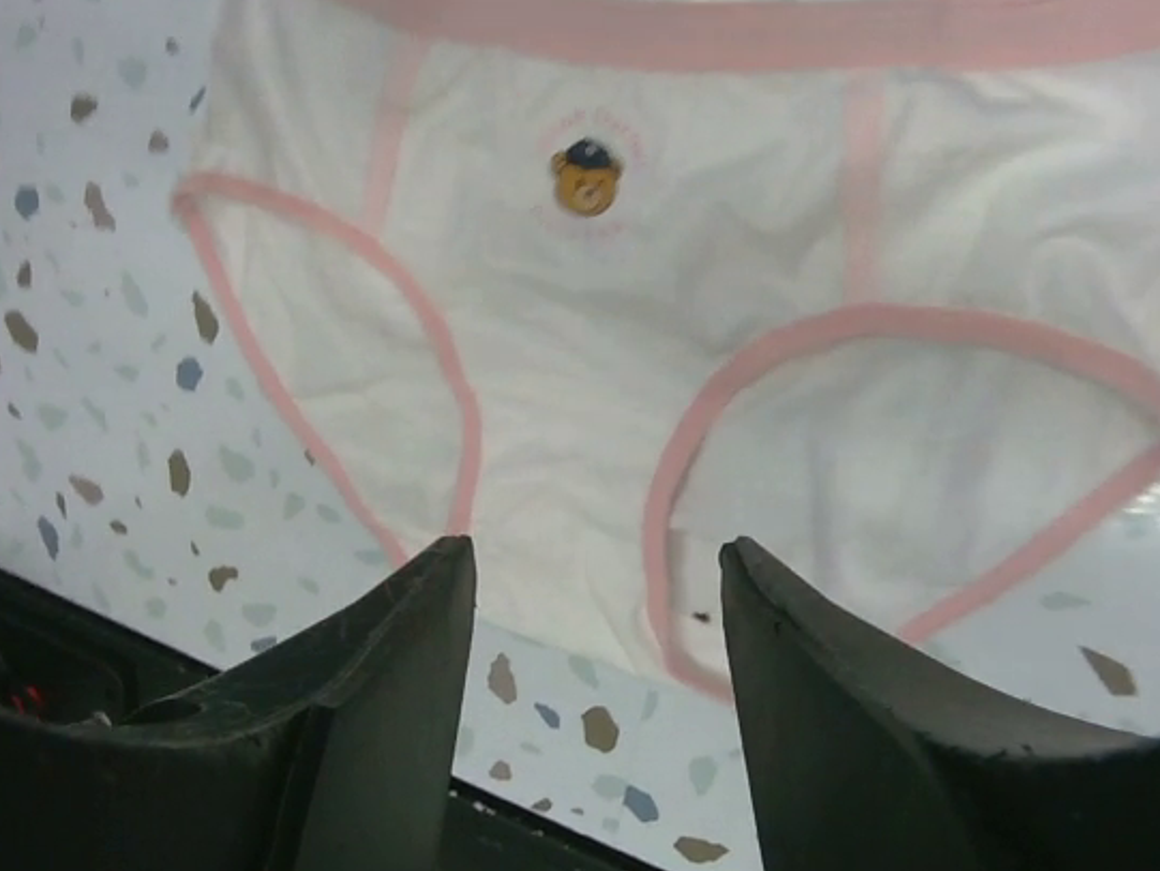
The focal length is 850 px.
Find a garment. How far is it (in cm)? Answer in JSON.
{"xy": [607, 288], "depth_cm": 25.5}
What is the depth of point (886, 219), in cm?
22.1
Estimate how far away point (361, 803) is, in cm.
8.0
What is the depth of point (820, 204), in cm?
22.6
